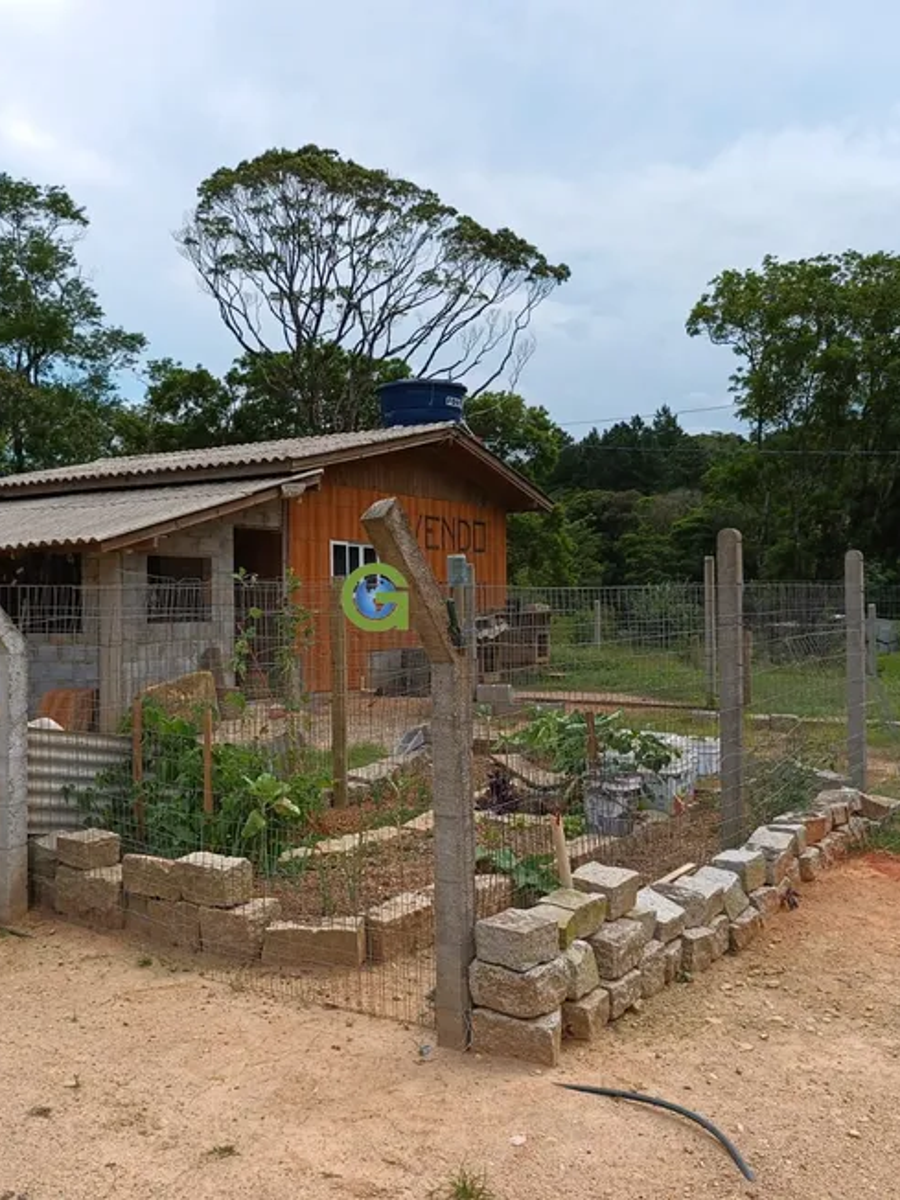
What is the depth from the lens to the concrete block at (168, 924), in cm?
514.5
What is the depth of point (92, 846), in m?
5.566
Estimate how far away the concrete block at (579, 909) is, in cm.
419.9
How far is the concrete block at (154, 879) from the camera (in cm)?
525.2
